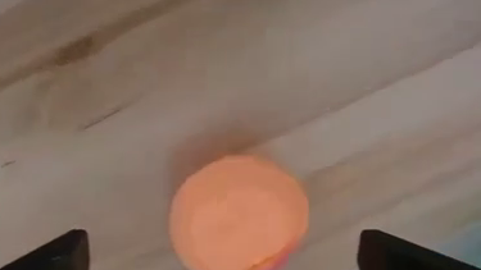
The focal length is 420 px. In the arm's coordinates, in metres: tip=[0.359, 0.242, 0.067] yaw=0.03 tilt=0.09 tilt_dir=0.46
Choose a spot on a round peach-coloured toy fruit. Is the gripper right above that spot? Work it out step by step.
Round peach-coloured toy fruit: pixel (237, 216)
Where the gripper would land: (208, 201)
Gap right in the image ~ 0.011 m
Gap up in the image ~ -0.005 m
Image right, in the arm's axes = (cos(yaw), sin(yaw)) = (cos(0.03), sin(0.03)) = (1.000, 0.030)
Image up, in the arm's axes = (-sin(yaw), cos(yaw)) = (-0.030, 1.000)
Move = gap right * image right + gap up * image up = 0.011 * (1.000, 0.030) + (-0.005) * (-0.030, 1.000) = (0.011, -0.005) m
Target = tip + move = (0.359, 0.242) + (0.011, -0.005) = (0.370, 0.237) m
Length of the move = sqrt(0.011**2 + (-0.005)**2) = 0.012 m
Lined up (within 0.02 m)? 0.012 < 0.02, so yes
